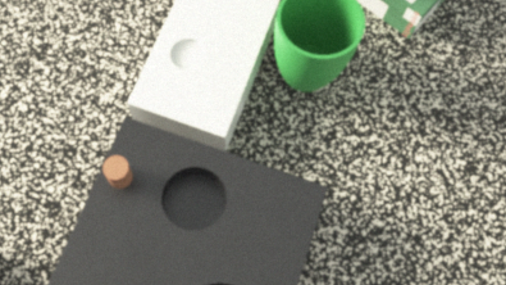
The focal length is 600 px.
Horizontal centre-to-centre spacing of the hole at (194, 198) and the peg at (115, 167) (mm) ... 41
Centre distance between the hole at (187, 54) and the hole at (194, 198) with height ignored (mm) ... 88
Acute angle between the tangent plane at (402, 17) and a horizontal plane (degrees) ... 90
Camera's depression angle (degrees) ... 70
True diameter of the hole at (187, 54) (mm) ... 21
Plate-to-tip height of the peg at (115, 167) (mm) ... 16
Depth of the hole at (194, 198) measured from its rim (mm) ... 14
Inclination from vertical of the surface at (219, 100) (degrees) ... 90
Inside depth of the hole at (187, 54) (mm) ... 3
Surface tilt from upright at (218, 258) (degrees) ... 90
